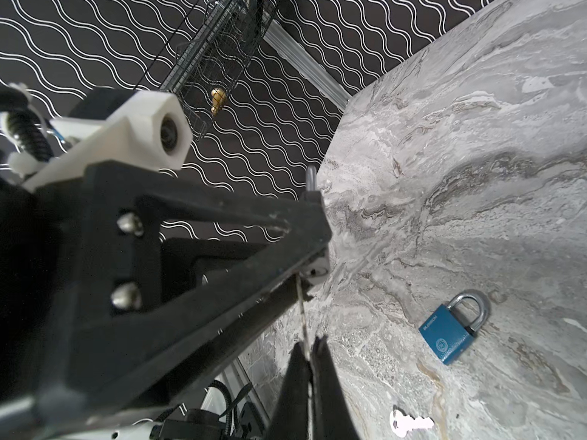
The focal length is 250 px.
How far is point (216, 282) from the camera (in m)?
0.074
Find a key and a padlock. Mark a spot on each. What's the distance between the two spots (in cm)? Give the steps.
Key: at (402, 422), depth ≈ 23.6 cm
Padlock: at (447, 335), depth ≈ 22.7 cm
Difference in the image plane ≈ 8.8 cm
Depth difference = 23.6 − 22.7 = 0.9 cm
Total distance = √(difference in the image plane² + depth difference²) = √(8.8² + 0.9²) = 8.8 cm
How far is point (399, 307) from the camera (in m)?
0.295
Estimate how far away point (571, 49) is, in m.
0.273
